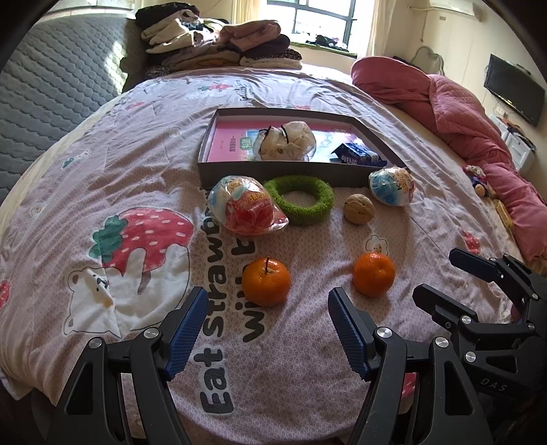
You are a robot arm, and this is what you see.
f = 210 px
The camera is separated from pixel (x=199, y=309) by 4 inches.
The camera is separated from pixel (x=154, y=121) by 15 inches.
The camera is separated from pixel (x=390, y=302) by 7 inches.
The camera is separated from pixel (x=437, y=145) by 20 inches.
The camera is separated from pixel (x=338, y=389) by 5 inches.
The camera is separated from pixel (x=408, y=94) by 24 inches.
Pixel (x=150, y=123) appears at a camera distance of 14 inches.
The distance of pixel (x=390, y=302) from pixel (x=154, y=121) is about 21 inches.
